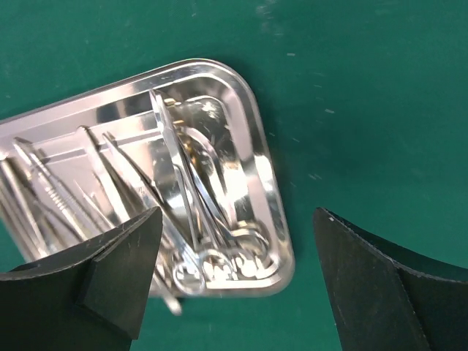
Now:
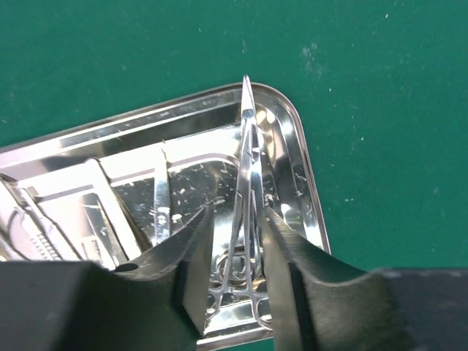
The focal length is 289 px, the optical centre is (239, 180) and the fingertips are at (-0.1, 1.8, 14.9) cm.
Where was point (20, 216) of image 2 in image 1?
[36, 172]
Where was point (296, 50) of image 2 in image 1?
[250, 9]
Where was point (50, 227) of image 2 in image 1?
[56, 184]
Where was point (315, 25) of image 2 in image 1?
out of view
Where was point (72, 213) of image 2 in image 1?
[72, 173]
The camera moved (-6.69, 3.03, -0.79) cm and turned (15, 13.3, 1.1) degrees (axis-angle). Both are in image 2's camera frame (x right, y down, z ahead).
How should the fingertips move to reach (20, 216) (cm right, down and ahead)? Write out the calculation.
In image 1: (36, 172)
Lens distortion: small
Without the rotation = (36, 172) rotated by (-15, -13.3, -1.1) degrees = (-96, 262)
Disparity in x = -96 - 20 = -116 px
Pixels from centre = -96 - 239 = -335 px
Depth = (focal length · move right - pixels from centre · move ahead) / disparity = (289 · (-6.69) - (-335) · (-0.79)) / (-116) = (-1933.41 - 264.65) / (-116) = -2198.06 / (-116) = 18.9 cm
Right of the camera ≈ -14.5 cm
Down from the camera ≈ 2.4 cm
From the fingertips = (right, down, depth) - fingertips = (-14.5, 2.4, 18.9) - (-0.1, 1.8, 14.9) = (-14.4, 0.6, 4.0) cm
Between the fingers? no
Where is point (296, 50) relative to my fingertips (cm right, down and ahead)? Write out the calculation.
In image 1: (250, 9)
Lens distortion: small
Without the rotation = (250, 9) rotated by (-15, -13.3, -1.1) degrees = (182, 98)
Disparity in x = 182 - 296 = -114 px
Pixels from centre = 182 - 239 = -57 px
Depth = (focal length · move right - pixels from centre · move ahead) / disparity = (289 · (-6.69) - (-57) · (-0.79)) / (-114) = (-1933.41 - 45.03) / (-114) = -1978.44 / (-114) = 17.4 cm
Right of the camera = (x - centre x) · depth / focal length = (296 - 239) · 17.4 / 289 = 3.4 cm
Down from the camera = (y - centre y) · depth / focal length = (50 - 180) · 17.4 / 289 = -7.8 cm
From the fingertips = (right, down, depth) - fingertips = (3.4, -7.8, 17.4) - (-0.1, 1.8, 14.9) = (3.5, -9.6, 2.5) cm
Between the fingers? no
